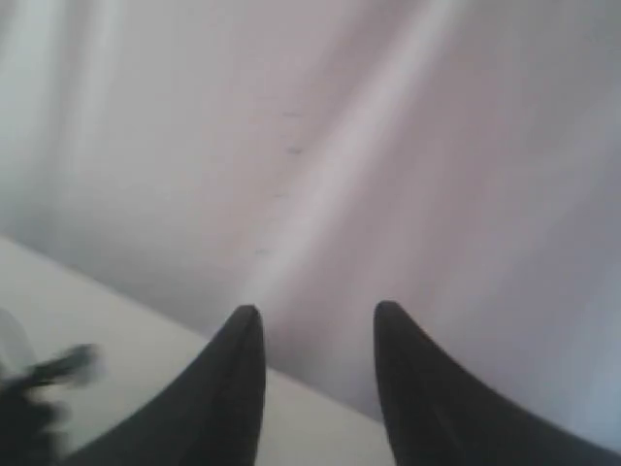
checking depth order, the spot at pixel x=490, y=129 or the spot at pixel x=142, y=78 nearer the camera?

spot at pixel x=490, y=129

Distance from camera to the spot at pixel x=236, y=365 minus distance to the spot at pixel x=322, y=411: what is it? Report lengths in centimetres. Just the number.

-63.7

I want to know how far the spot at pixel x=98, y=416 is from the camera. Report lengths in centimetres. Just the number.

60.2

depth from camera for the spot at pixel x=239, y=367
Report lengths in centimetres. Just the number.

9.0

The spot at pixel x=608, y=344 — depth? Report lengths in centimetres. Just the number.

69.0

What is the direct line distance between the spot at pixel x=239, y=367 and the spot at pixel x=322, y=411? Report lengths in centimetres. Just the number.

69.2

